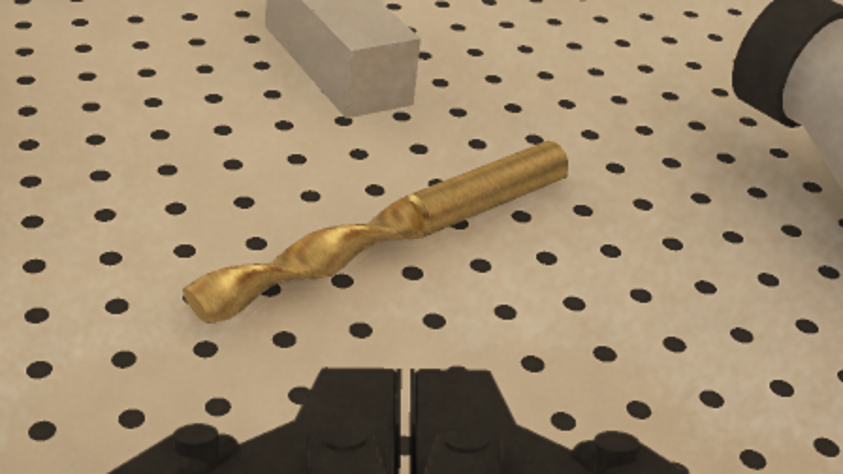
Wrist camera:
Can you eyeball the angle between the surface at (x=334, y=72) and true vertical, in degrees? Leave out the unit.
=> 0
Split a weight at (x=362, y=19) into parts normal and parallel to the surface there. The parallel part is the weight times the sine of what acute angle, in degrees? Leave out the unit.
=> 0
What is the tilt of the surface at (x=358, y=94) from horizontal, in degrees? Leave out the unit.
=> 90
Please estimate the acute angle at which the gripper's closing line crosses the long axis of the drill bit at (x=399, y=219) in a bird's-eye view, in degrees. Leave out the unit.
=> 39
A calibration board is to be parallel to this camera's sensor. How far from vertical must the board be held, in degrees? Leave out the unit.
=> 37
